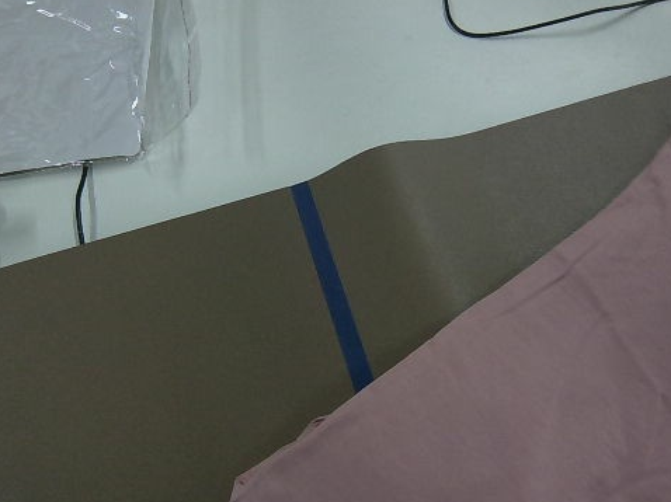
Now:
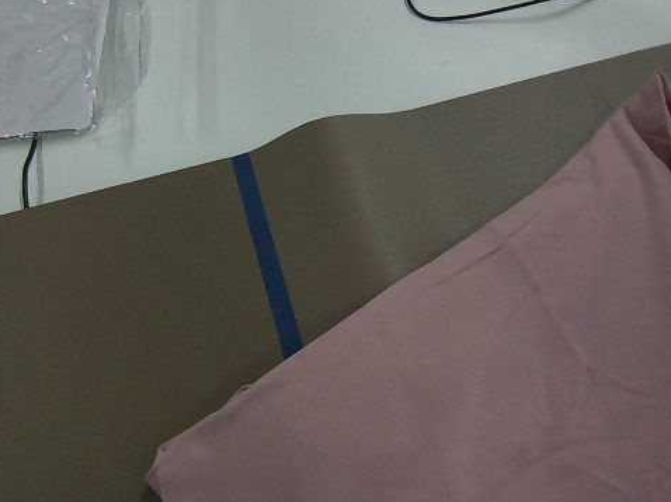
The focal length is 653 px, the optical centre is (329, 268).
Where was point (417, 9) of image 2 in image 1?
[458, 25]
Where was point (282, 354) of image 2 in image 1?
[353, 386]
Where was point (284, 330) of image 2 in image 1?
[353, 362]
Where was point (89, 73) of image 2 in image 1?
[136, 100]
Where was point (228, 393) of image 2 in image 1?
[300, 425]
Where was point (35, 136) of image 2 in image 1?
[86, 164]
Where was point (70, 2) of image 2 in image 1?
[115, 29]
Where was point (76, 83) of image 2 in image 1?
[124, 110]
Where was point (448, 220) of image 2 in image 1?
[512, 246]
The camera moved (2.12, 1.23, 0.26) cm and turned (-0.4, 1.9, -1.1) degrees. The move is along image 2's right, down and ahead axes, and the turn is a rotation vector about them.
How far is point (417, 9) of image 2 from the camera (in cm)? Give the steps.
In image 1: (458, 25)
Lens distortion: small
Without the rotation = (458, 25) rotated by (0.4, -1.9, 1.1) degrees = (441, 24)
Shift in x = 441 - 417 = 24 px
Pixels from centre = 441 - 329 = 112 px
Depth = (focal length × move right - pixels from centre × move ahead) / shift = (653 × 2.12 - 112 × 0.26) / 24 = (1384.36 - 29.12) / 24 = 1355.24 / 24 = 56.5 cm
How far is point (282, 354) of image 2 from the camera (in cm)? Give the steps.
In image 1: (353, 386)
Lens distortion: small
Without the rotation = (353, 386) rotated by (0.4, -1.9, 1.1) degrees = (329, 381)
Shift in x = 329 - 282 = 47 px
Pixels from centre = 329 - 329 = 0 px
Depth = (focal length × move right - pixels from centre × move ahead) / shift = (653 × 2.12 - 0 × 0.26) / 47 = (1384.36 - 0) / 47 = 1384.36 / 47 = 29.5 cm
